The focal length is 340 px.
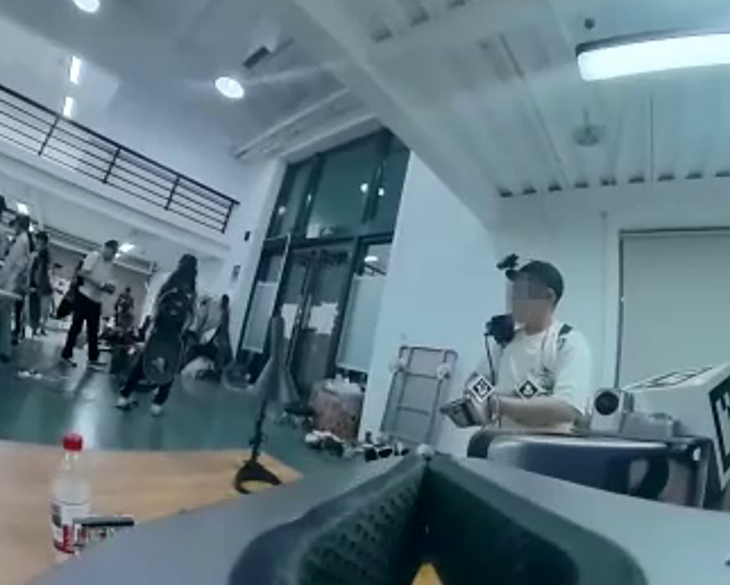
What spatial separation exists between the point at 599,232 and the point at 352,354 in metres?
3.07

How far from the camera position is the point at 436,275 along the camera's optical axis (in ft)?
11.34

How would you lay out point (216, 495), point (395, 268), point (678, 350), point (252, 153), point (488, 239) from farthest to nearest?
point (252, 153) → point (395, 268) → point (488, 239) → point (678, 350) → point (216, 495)

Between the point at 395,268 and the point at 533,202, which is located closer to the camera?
the point at 533,202

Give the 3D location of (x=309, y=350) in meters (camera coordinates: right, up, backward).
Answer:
(-0.779, -0.801, -4.766)

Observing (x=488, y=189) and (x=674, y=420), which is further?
(x=488, y=189)

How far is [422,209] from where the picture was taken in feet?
12.48

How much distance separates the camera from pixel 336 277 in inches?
191.57

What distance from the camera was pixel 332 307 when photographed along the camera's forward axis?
15.544 ft

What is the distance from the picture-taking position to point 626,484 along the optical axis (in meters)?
0.13

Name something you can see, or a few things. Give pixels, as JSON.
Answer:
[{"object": "bottle", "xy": [69, 495]}]

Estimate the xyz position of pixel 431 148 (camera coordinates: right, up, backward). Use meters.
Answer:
(0.441, 0.999, -2.225)

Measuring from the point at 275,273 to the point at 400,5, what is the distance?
15.732 ft

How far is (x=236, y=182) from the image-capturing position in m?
6.69

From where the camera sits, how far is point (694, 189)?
1969mm

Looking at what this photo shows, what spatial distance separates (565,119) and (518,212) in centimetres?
119.9

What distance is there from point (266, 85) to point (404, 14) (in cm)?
450.1

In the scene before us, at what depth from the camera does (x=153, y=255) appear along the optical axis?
605.6cm
